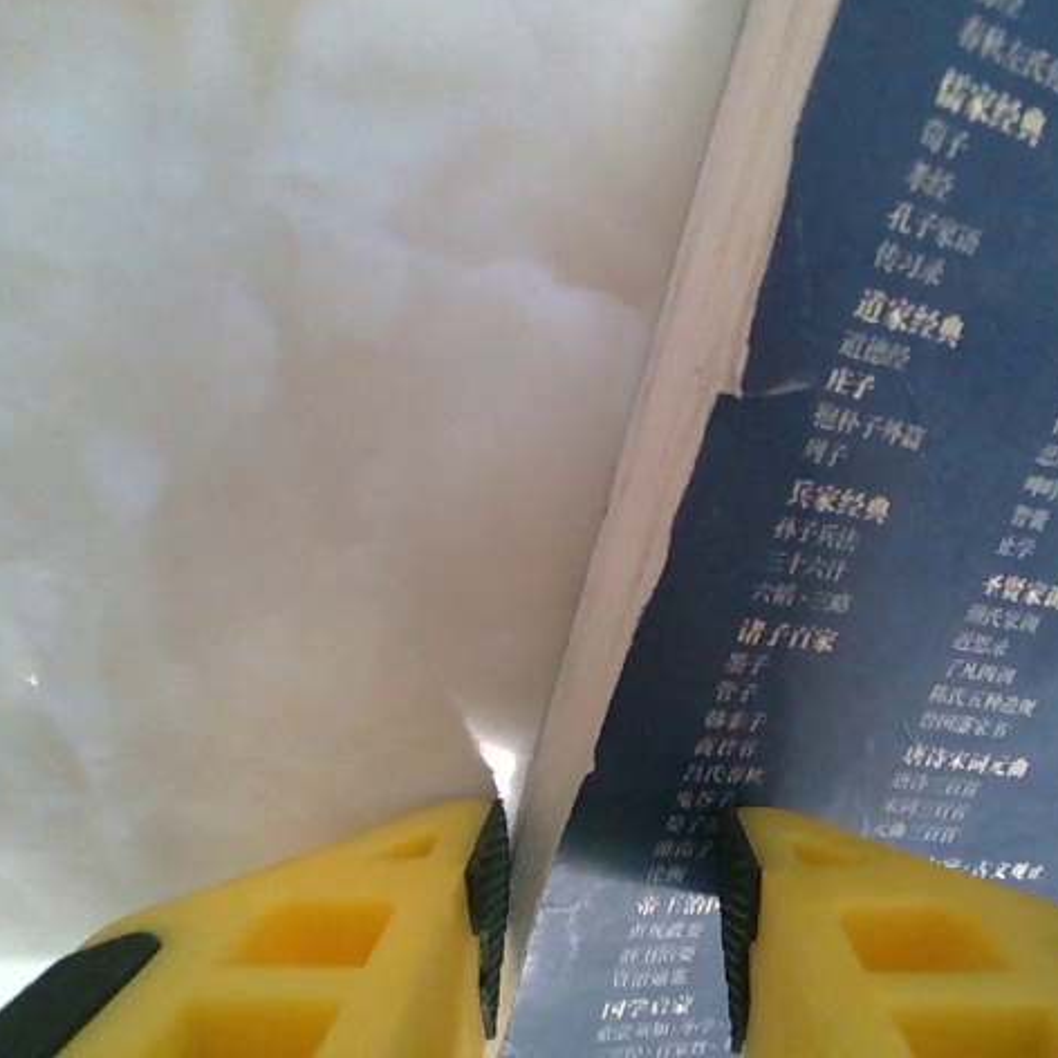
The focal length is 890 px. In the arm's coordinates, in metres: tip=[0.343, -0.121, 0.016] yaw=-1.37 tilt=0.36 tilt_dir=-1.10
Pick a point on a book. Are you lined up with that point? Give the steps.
Book: at (964, 577)
Spot straight below the gripper: (615, 849)
Gap right in the image ≈ 0.034 m
Gap up in the image ≈ 0.030 m
Image right, in the arm's axes = (cos(yaw), sin(yaw)) = (cos(-1.37), sin(-1.37)) = (0.199, -0.980)
Image up, in the arm's axes = (-sin(yaw), cos(yaw)) = (0.980, 0.199)
Move = gap right · image right + gap up · image up = 0.034 · (0.199, -0.980) + 0.030 · (0.980, 0.199) = (0.036, -0.027) m
Goal = tip + move = (0.343, -0.121) + (0.036, -0.027) = (0.379, -0.148) m
Distance to move = √(0.036² + (-0.027)²) = 0.045 m
Lined up (within 0.02 m)? 0.045 ≥ 0.02, so no
